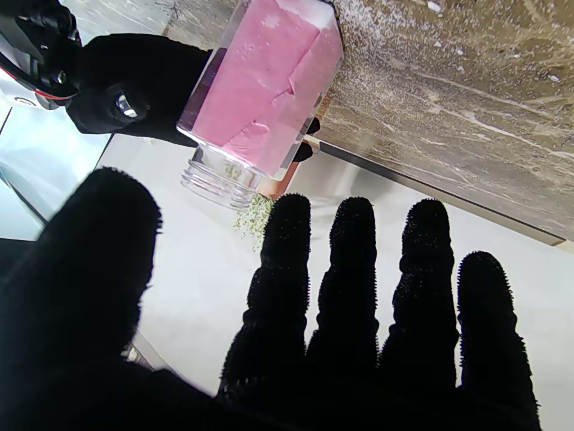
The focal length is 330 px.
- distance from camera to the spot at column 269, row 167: 20.3 cm
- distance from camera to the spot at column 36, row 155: 244.6 cm
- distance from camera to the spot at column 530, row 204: 32.9 cm
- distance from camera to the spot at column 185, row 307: 80.6 cm
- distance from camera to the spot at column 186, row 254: 83.6 cm
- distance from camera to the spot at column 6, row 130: 271.5 cm
